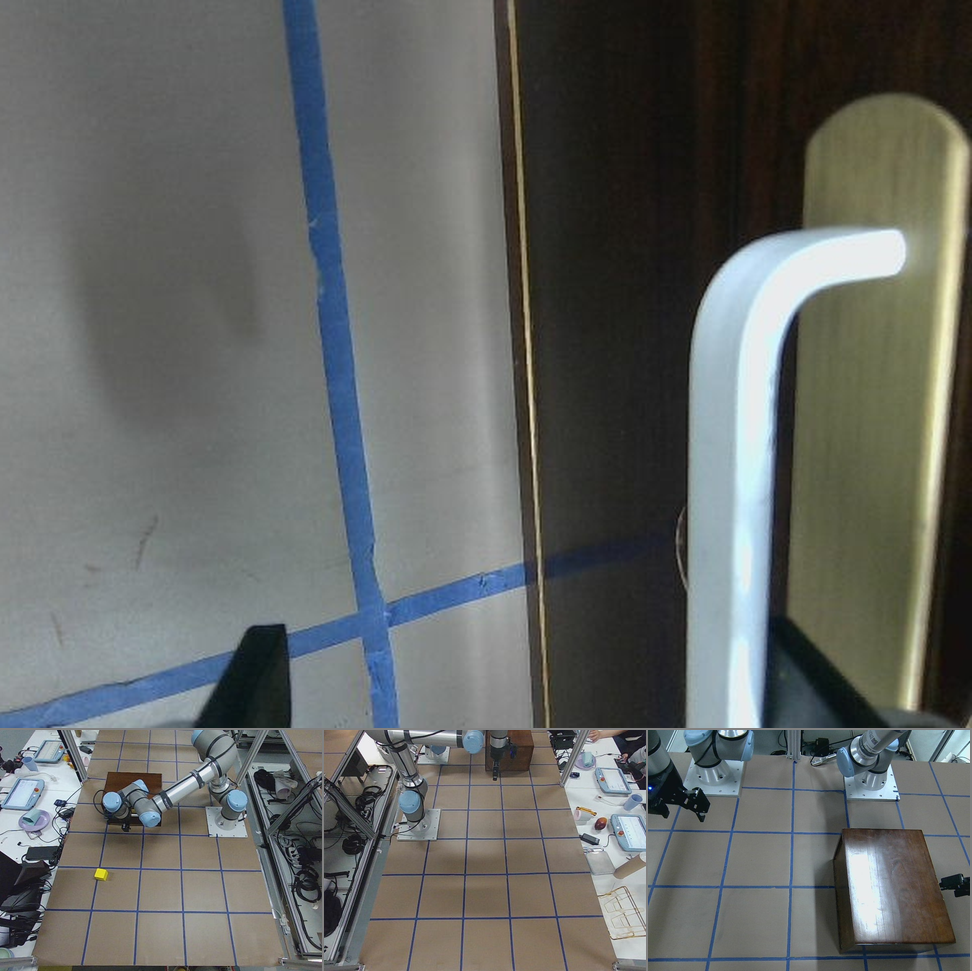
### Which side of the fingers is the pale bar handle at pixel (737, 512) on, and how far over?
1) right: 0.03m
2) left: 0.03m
1

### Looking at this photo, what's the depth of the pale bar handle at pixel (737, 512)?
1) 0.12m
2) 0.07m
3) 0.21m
1

